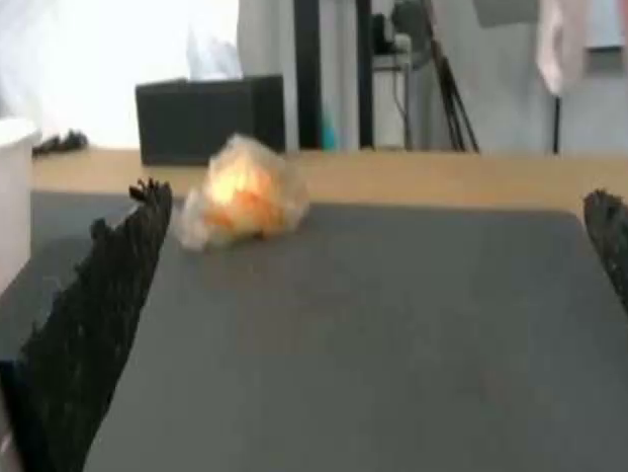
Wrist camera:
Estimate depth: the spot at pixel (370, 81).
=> It's about 58.3 inches away.
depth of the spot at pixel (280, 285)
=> Looks like 15.7 inches.
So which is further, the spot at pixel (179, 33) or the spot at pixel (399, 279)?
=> Probably the spot at pixel (179, 33).
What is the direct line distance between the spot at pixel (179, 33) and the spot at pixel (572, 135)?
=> About 96.5 inches apart.
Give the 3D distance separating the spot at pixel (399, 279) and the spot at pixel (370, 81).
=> ~45.7 inches
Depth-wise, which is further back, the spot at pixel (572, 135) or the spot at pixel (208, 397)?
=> The spot at pixel (572, 135) lies farther out.
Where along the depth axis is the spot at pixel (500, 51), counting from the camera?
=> Estimated at 108.2 inches.
